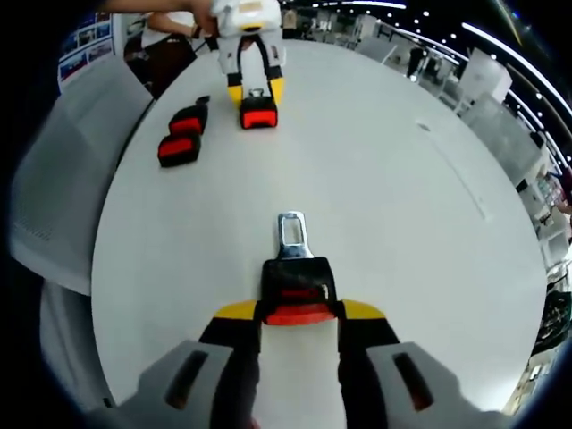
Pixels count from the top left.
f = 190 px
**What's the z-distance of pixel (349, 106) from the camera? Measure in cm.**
30.8

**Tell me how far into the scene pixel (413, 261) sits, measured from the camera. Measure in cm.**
15.7

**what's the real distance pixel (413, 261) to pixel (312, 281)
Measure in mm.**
116

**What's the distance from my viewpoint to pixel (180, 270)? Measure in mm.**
133

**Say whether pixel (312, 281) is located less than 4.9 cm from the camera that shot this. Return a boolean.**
False

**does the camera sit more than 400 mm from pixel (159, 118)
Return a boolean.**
False

